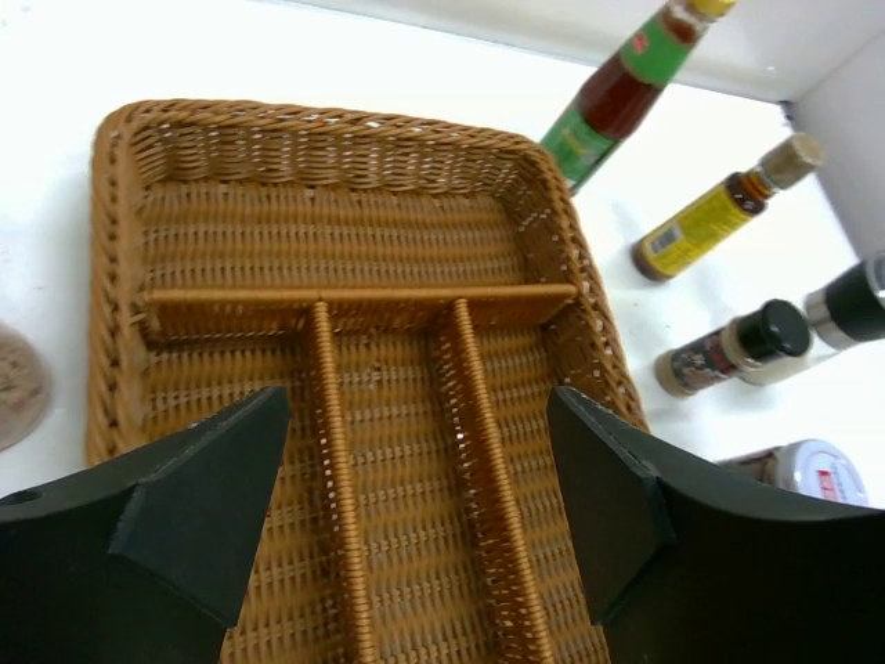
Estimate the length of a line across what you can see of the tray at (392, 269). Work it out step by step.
Physical size ≈ 29.6 cm
Edges: (90, 379), (634, 390)
Apparent size = √((634 − 90)² + (390 − 379)²) = 544 px
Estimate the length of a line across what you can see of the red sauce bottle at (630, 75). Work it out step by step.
Physical size ≈ 4.3 cm
Edges: (611, 57), (656, 99)
Apparent size = √((656 − 611)² + (99 − 57)²) = 62 px
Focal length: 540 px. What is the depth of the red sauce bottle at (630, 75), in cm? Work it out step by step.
Depth = focal length × physical size ÷ apparent size = 540 × 4.3 ÷ 62 = 37.5 cm
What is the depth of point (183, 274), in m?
0.320
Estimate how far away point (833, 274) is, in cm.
58.5
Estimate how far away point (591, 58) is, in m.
0.603
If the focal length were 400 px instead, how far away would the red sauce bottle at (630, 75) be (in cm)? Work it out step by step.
Depth = focal length × physical size ÷ apparent size = 400 × 4.3 ÷ 62 = 27.7 cm
